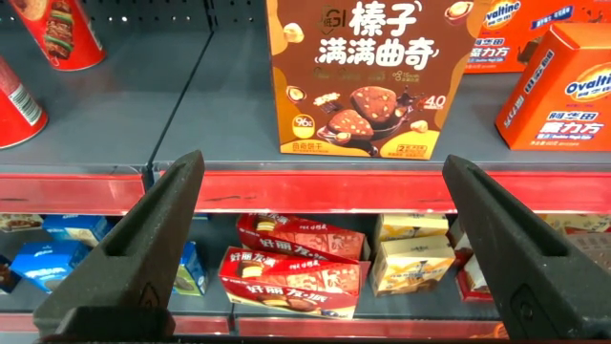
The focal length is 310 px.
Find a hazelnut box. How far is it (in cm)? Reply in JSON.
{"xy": [369, 55], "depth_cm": 20.7}
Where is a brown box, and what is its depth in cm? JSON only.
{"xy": [414, 261], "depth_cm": 52.4}
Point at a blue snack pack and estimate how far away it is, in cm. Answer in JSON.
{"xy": [48, 259], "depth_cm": 53.2}
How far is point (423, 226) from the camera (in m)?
0.543
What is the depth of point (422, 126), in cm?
24.9
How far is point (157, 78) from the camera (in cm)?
38.9
